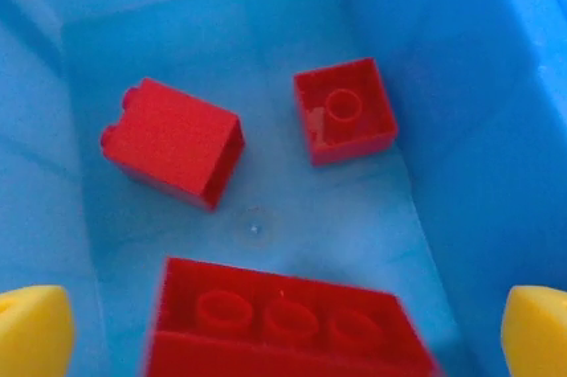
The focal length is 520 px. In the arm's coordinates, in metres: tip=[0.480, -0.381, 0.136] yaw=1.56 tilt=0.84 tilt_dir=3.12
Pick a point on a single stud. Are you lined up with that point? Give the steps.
Single stud: at (343, 110)
Spot straight below the gripper: (285, 327)
Offset right in the image ~ 0.021 m
Offset up in the image ~ 0.074 m
Image right, in the arm's axes = (cos(yaw), sin(yaw)) = (cos(1.56), sin(1.56)) = (0.011, 1.000)
Image up, in the arm's axes = (-sin(yaw), cos(yaw)) = (-1.000, 0.011)
Move = offset right * image right + offset up * image up = 0.021 * (0.011, 1.000) + 0.074 * (-1.000, 0.011) = (-0.074, 0.022) m
New position = tip + move = (0.480, -0.381) + (-0.074, 0.022) = (0.406, -0.359) m
Distance to move = sqrt((-0.074)**2 + 0.022**2) = 0.077 m
Lined up (within 0.02 m)? 0.077 >= 0.02, so no
